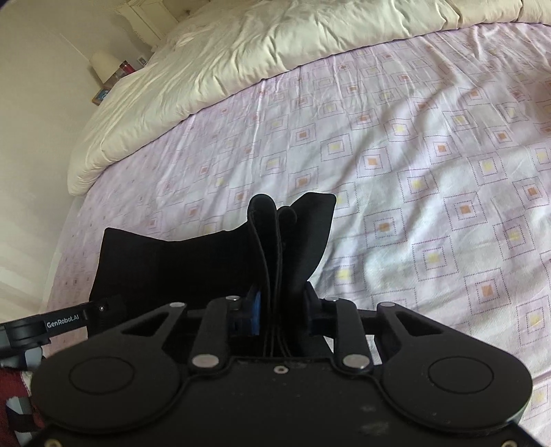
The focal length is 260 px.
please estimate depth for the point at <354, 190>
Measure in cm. Roughly 27.0 centimeters from the viewpoint.
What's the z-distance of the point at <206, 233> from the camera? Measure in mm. Estimated at 338 millimeters.
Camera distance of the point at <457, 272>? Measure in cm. Estimated at 18.7 centimeters.
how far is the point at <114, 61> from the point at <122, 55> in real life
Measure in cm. Close to 9.8 centimeters.
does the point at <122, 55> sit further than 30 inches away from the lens yes
